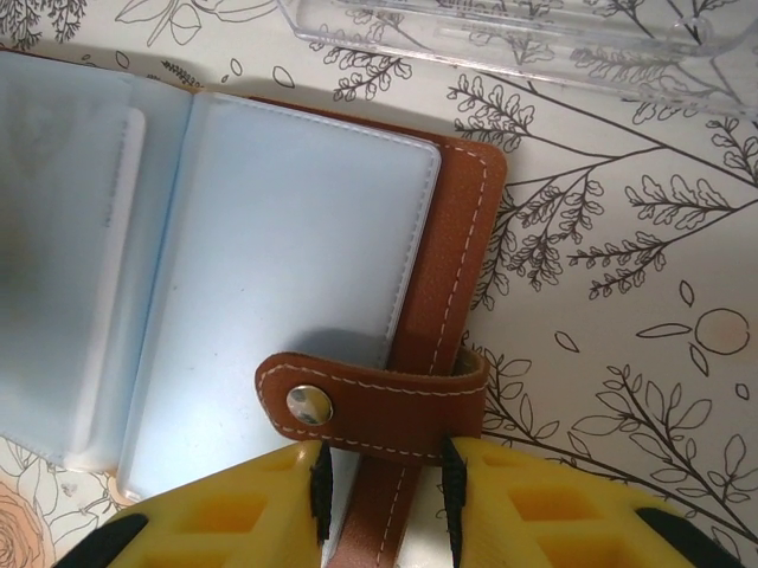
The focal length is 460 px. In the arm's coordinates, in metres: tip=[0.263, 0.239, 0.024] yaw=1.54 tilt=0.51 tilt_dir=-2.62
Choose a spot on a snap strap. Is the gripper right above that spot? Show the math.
Snap strap: at (379, 391)
Spot straight below the gripper: (388, 459)
Offset right in the image ≈ 0.000 m
Offset up in the image ≈ 0.015 m
Image right, in the arm's axes = (cos(yaw), sin(yaw)) = (cos(1.54), sin(1.54)) = (0.031, 1.000)
Image up, in the arm's axes = (-sin(yaw), cos(yaw)) = (-1.000, 0.031)
Move = offset right × image right + offset up × image up = 0.000 × (0.031, 1.000) + 0.015 × (-1.000, 0.031) = (-0.015, 0.000) m
New position = tip + move = (0.263, 0.239) + (-0.015, 0.000) = (0.248, 0.239) m
Length of the move = √((-0.015)² + 0.000²) = 0.015 m
Lined up (within 0.02 m)? 0.015 < 0.02, so yes
